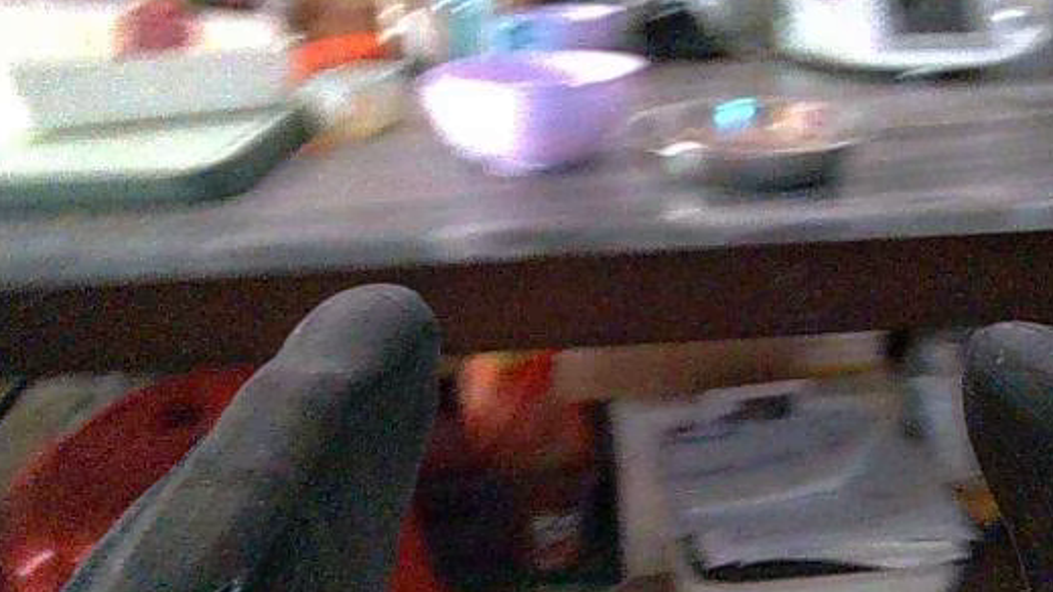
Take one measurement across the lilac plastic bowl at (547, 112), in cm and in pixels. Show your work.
Physical span ≈ 13.1 cm
Edge pixels: (427, 112), (627, 112)
Span in pixels = 627 − 427 = 200 px
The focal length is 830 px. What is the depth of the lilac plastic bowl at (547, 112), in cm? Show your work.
Depth = focal length × physical span / span in pixels = 830 × 13.1 / 200 = 54.4 cm
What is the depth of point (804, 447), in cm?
99.7
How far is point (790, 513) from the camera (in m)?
0.921
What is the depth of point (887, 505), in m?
0.931
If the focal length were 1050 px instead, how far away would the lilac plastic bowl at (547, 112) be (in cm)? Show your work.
Depth = focal length × physical span / span in pixels = 1050 × 13.1 / 200 = 68.8 cm
